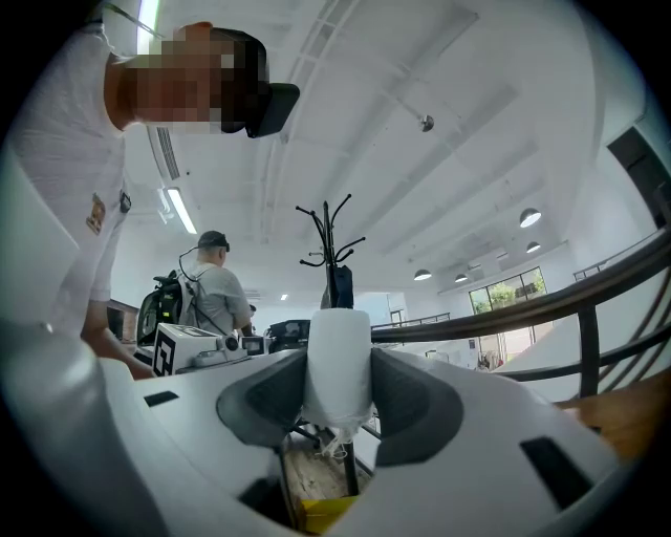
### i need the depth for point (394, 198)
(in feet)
About 11.4 ft

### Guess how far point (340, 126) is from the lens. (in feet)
About 6.5 ft

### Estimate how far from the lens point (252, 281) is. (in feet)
About 14.1 ft

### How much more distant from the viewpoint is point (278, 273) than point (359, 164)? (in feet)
About 6.6 ft

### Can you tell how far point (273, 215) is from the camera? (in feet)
About 10.7 ft

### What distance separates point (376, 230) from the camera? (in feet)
About 14.9 ft

